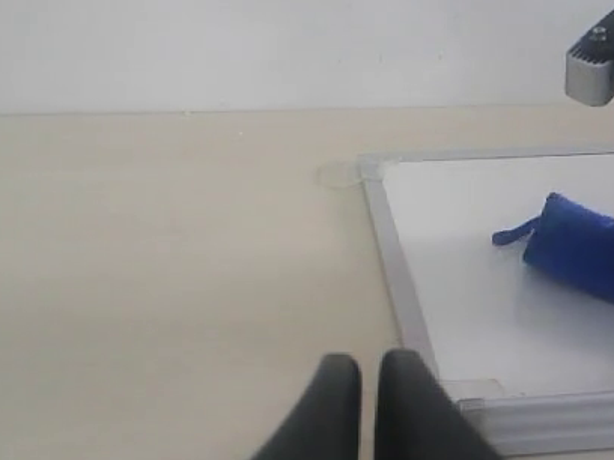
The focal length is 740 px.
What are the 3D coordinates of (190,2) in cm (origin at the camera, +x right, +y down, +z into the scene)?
(-9.9, -19.6, 65.7)

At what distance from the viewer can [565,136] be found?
2.086 feet

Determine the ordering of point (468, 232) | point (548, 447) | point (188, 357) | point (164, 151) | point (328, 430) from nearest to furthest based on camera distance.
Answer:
point (328, 430), point (548, 447), point (188, 357), point (468, 232), point (164, 151)

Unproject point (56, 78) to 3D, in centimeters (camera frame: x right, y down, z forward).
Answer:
(-22.1, -13.4, 69.0)

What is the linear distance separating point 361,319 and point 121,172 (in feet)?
0.873

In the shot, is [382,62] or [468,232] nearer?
[468,232]

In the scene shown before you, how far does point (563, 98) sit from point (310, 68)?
245 mm

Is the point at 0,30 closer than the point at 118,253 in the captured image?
No

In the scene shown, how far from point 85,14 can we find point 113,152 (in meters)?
0.129

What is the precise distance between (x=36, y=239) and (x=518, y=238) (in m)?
0.323

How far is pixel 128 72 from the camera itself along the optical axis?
2.256ft

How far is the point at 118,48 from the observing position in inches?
26.64

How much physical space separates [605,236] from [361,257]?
152 millimetres

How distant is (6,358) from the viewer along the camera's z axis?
1.380 ft

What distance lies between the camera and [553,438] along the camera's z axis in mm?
332

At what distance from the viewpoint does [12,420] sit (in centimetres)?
38.3

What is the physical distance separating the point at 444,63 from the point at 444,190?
0.609 ft

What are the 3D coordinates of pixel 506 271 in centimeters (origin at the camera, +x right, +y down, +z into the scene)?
(12.5, 2.6, 45.6)

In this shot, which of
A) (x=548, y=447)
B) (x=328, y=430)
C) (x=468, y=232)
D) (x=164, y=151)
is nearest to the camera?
(x=328, y=430)

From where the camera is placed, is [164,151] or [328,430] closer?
[328,430]

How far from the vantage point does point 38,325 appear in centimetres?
44.3

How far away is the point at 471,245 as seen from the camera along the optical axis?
482 millimetres

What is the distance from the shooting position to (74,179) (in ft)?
1.947
